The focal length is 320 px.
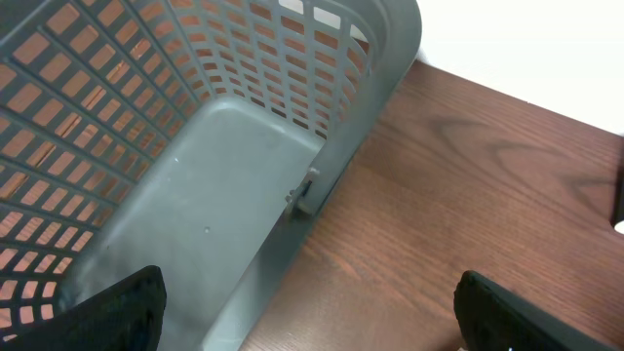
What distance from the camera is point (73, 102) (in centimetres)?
30.4

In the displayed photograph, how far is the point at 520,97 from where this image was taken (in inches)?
19.13

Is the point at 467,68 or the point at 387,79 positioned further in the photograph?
the point at 467,68

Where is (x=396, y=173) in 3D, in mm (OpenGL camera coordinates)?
(117, 4, -455)

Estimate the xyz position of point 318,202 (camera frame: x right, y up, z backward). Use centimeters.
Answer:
(0.2, -1.3, -15.6)

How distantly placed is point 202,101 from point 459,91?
1.293 feet

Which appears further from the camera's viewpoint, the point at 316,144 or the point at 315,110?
the point at 316,144

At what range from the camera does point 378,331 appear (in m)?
0.39

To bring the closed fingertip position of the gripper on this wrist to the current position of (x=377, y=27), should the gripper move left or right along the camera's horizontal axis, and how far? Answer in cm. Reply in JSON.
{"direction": "right", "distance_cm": 4.4}

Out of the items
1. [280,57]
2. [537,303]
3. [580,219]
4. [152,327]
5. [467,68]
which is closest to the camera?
[152,327]

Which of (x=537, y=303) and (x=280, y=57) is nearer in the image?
(x=280, y=57)

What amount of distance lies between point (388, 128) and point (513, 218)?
0.693ft

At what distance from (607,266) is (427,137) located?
10.87 inches

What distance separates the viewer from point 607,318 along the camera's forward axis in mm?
377

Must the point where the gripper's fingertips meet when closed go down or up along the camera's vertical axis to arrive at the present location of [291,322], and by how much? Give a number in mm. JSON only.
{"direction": "down", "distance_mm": 149}

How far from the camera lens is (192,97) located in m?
0.44

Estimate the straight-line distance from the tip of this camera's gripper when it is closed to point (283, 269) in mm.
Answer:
62

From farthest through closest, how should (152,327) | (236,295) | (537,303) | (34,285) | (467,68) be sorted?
(467,68)
(537,303)
(34,285)
(236,295)
(152,327)

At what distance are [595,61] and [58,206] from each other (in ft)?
2.13

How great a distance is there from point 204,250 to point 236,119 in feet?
0.62

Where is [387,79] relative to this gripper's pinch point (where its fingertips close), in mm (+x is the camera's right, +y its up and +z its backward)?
(43, 89, -87)

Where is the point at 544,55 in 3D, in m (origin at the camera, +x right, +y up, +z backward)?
(0.301, 0.158, -0.410)

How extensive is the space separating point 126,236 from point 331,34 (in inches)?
14.58

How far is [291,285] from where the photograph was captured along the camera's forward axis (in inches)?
16.14

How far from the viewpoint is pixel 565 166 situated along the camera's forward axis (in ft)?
1.46

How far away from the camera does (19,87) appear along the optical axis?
262mm

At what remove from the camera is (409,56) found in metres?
0.19
